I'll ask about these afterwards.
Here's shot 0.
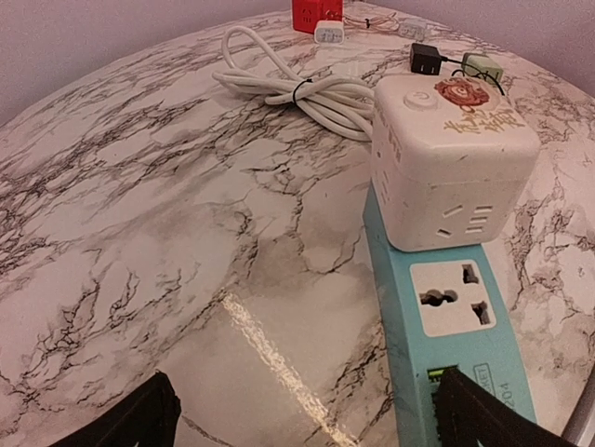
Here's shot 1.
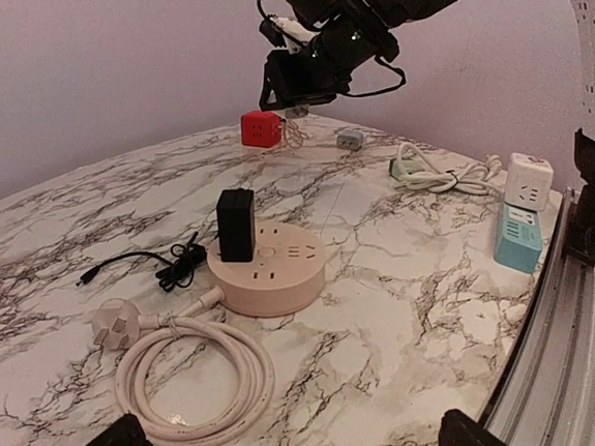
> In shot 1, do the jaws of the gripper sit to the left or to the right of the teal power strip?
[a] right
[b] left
[b] left
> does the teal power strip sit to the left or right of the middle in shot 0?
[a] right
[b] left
[a] right
